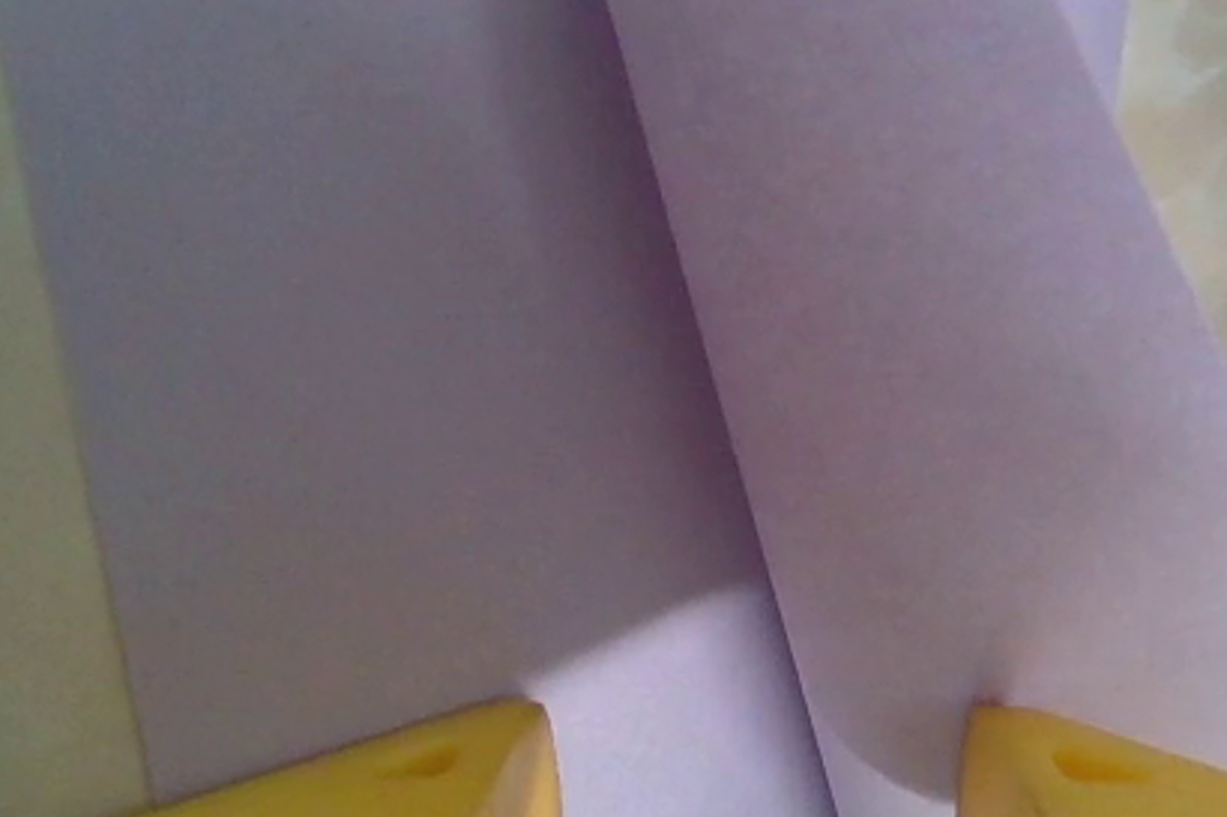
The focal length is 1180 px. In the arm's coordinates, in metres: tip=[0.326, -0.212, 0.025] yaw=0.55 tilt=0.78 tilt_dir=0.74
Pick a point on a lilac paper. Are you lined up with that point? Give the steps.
Lilac paper: pixel (1019, 501)
Spot straight below the gripper: (656, 695)
Gap right in the picture ≈ 0.012 m
Gap up in the picture ≈ 0.024 m
Picture right, in the arm's axes = (cos(yaw), sin(yaw)) = (cos(0.55), sin(0.55)) = (0.853, 0.523)
Picture up, in the arm's axes = (-sin(yaw), cos(yaw)) = (-0.523, 0.853)
Move = gap right × picture right + gap up × picture up = 0.012 × (0.853, 0.523) + 0.024 × (-0.523, 0.853) = (-0.002, 0.027) m
New position = tip + move = (0.326, -0.212) + (-0.002, 0.027) = (0.324, -0.185) m
Distance to move = √((-0.002)² + 0.027²) = 0.027 m
Lined up (within 0.02 m)? 0.027 ≥ 0.02, so no
